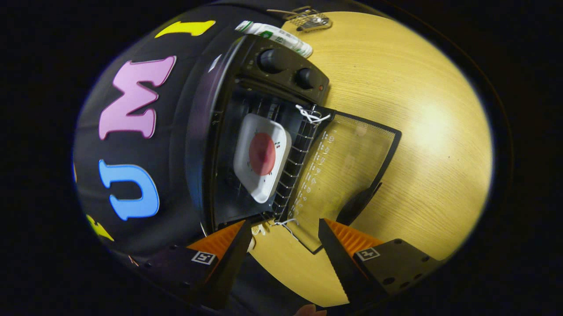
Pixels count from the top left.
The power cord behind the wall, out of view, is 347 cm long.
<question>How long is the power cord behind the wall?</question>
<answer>The power cord is 347 cm long.</answer>
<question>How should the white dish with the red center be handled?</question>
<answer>Grip its rim and keep it level.</answer>
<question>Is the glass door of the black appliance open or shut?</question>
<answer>The glass door is open.</answer>
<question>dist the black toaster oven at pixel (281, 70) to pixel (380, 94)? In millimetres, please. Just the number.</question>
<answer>158</answer>
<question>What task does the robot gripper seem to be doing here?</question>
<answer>It seems to be putting a white dish into a small oven or taking it out.</answer>
